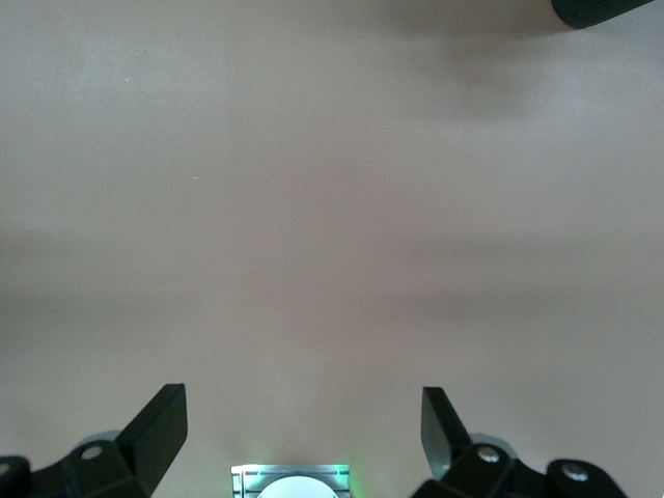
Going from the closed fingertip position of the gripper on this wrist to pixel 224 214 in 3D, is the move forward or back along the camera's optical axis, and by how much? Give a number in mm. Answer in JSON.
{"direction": "forward", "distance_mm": 388}

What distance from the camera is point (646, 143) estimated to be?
550 millimetres

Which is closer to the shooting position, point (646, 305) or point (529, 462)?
point (646, 305)

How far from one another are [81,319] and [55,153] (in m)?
0.238

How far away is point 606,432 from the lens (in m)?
0.675

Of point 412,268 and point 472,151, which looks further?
point 412,268

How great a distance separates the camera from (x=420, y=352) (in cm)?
62.1

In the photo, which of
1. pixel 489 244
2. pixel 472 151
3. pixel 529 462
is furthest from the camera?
pixel 529 462

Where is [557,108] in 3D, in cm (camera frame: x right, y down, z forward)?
(29.9, -19.0, 53.3)

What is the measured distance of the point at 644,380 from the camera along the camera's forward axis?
0.650 m

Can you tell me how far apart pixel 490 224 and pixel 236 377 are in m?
0.444

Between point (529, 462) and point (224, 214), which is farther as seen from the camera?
point (529, 462)

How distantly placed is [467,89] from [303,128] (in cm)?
22.0

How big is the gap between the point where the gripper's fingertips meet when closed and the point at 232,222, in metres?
0.424

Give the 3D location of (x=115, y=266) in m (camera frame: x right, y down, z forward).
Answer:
(-0.310, 0.022, 0.566)

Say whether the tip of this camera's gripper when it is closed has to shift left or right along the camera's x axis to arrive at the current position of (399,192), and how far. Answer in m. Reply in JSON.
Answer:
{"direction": "right", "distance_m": 0.101}

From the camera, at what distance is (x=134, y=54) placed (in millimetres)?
495

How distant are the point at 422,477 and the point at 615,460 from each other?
0.337 m

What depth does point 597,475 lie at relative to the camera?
0.308 ft

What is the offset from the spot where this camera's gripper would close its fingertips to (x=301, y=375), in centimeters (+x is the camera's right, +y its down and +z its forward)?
(-4.1, 13.4, 46.0)

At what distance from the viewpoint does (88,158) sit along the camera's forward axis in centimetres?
52.5

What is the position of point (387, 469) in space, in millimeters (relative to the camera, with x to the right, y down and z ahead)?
(90, 373, 679)

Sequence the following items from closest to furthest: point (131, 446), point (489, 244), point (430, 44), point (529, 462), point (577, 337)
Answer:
point (131, 446) < point (430, 44) < point (489, 244) < point (577, 337) < point (529, 462)

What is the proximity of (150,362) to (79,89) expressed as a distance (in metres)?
0.392

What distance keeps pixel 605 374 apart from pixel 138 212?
75.7 centimetres

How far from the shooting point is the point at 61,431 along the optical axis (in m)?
0.635

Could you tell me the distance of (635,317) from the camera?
0.620 m
